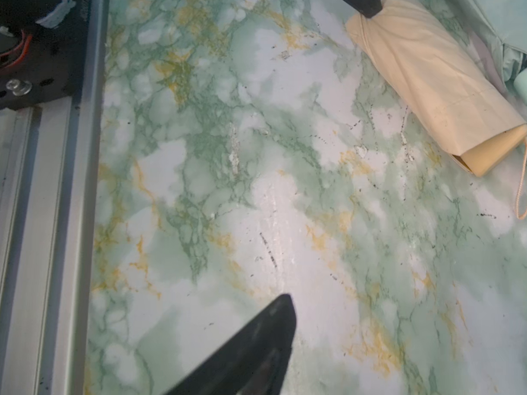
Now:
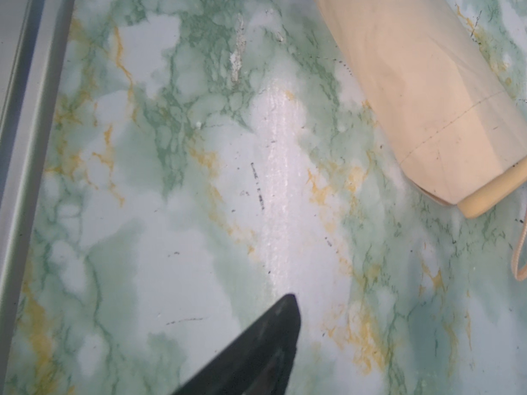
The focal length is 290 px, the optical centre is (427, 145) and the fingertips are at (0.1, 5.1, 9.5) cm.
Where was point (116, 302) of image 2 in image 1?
[166, 381]
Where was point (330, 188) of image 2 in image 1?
[326, 234]
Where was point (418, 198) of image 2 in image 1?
[397, 221]
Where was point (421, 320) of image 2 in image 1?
[421, 318]
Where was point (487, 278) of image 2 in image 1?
[466, 267]
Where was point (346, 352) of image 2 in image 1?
[366, 363]
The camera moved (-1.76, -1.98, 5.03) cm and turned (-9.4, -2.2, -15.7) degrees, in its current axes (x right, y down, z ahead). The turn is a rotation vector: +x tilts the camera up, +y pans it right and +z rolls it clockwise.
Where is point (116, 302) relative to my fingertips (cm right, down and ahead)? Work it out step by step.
Same point in image 1: (166, 381)
Lens distortion: small, but non-square pixels can throw off triangulation
Estimated depth ≈ 15.2 cm
Right of the camera ≈ -16.4 cm
Down from the camera ≈ 7.7 cm
Offset = (right, down, depth) - fingertips = (-16.4, 7.7, 15.2) - (0.1, 5.1, 9.5) = (-16.5, 2.6, 5.7) cm
Between the fingers? no
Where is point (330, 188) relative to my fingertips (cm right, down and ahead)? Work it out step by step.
Same point in image 1: (326, 234)
Lens distortion: small, but non-square pixels can throw off triangulation
Estimated depth ≈ 17.3 cm
Right of the camera ≈ -5.9 cm
Down from the camera ≈ 2.4 cm
Offset = (right, down, depth) - fingertips = (-5.9, 2.4, 17.3) - (0.1, 5.1, 9.5) = (-6.0, -2.7, 7.8) cm
Between the fingers? no
